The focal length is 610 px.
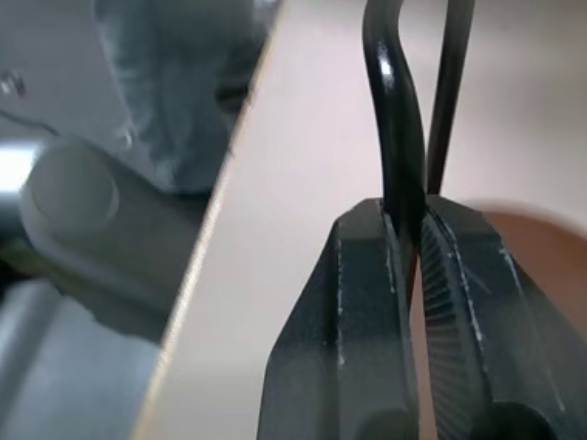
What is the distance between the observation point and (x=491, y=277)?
0.234ft

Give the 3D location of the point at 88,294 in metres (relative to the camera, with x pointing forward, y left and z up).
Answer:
(0.422, 0.135, -0.048)

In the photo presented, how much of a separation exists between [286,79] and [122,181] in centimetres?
18.9

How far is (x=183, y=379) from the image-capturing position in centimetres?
20.3

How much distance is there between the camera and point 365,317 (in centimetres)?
6.8

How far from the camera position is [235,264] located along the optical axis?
0.736 feet

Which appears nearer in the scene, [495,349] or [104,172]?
[495,349]

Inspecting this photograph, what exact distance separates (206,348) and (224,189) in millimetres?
65

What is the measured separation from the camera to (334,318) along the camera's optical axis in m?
0.069

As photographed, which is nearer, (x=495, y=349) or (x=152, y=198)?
(x=495, y=349)

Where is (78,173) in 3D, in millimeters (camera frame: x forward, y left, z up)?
(404, 138, 31)

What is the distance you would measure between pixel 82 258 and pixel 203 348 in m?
0.217

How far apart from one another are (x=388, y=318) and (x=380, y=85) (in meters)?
0.036

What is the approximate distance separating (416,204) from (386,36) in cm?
2.6

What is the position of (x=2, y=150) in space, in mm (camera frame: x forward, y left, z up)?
(412, 190, 46)

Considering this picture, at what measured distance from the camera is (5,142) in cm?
42.1

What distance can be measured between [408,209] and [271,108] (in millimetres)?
182

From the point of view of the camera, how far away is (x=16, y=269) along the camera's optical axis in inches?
16.87

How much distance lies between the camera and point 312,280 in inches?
3.06

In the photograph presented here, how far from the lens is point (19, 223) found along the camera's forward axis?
39.3 cm
